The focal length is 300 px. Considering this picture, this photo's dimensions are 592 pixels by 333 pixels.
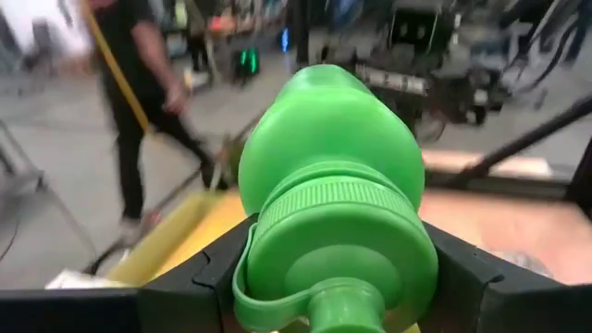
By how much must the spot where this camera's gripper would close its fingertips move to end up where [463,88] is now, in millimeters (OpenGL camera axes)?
(144, 95, -168)

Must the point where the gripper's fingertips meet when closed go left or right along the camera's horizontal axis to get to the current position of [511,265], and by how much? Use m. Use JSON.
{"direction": "right", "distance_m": 0.037}

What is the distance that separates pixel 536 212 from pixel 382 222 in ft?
2.20

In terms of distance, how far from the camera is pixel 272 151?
3.89 inches

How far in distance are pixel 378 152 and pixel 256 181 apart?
0.136 ft

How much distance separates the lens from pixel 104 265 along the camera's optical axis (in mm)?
1474

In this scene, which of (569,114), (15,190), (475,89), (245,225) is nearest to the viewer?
(245,225)

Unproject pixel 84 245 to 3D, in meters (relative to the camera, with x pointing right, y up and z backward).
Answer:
(-1.321, -0.469, -1.831)

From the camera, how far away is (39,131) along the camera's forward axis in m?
3.52

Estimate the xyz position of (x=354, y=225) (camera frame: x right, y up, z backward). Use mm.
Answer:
(13, -12, -67)

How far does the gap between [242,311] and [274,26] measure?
544.9 centimetres

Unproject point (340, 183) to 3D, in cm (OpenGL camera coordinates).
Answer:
(1.1, -0.3, -7.5)

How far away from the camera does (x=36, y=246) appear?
6.075 ft

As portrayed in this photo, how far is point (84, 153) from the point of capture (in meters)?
2.96

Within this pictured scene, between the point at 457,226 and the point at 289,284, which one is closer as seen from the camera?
the point at 289,284

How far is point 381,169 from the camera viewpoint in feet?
0.31

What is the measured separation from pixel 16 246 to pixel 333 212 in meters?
2.57

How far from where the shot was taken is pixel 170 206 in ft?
6.96

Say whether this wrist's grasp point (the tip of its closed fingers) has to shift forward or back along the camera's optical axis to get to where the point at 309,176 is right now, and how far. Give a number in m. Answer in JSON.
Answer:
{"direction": "back", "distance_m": 0.025}

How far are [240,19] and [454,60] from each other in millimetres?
4851

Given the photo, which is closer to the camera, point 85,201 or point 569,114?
point 569,114

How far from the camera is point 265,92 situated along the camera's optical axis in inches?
167.40

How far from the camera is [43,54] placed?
4.51m

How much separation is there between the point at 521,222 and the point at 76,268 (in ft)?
6.78

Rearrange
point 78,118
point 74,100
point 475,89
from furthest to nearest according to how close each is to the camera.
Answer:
point 74,100
point 78,118
point 475,89

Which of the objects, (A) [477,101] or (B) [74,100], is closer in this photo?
(A) [477,101]

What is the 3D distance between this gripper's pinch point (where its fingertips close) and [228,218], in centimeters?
51.3
